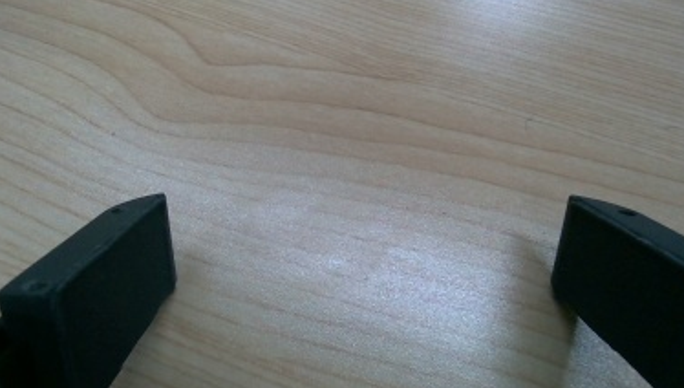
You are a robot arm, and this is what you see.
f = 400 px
Q: Can you tell if the spot at <538, 119> is more than 0.2 m away from the camera? Reply YES or NO.
A: NO
Q: What is the direct line distance between the spot at <662, 8> and the spot at <167, 343>?
A: approximately 0.192 m
Q: camera to the spot at <666, 310> distance pls
A: approximately 0.066 m
